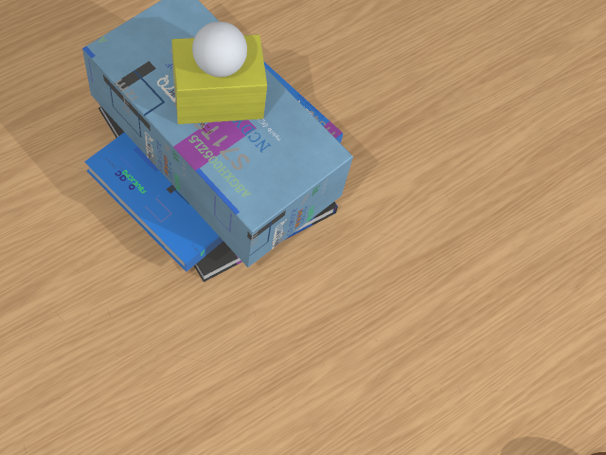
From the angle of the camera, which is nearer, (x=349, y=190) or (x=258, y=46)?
(x=258, y=46)

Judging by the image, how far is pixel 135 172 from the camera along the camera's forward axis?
2.778ft

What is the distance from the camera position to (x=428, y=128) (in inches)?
36.95

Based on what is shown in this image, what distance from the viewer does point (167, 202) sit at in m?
0.837

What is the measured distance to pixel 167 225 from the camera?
0.828m

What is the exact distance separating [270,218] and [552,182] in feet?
1.057

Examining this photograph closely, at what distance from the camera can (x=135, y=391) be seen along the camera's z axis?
79.5cm

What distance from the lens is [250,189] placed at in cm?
76.8

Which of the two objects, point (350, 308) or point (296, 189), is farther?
point (350, 308)

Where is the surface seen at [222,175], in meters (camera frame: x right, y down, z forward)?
(-0.066, -0.042, 0.770)

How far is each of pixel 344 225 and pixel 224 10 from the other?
269 mm

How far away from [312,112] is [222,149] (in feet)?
0.468

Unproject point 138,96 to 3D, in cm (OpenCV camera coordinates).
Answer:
(-13.9, -11.1, 79.5)

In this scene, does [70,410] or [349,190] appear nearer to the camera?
[70,410]

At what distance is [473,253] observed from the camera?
2.899 feet

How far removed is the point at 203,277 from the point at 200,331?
0.165ft

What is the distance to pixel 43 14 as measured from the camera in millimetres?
951
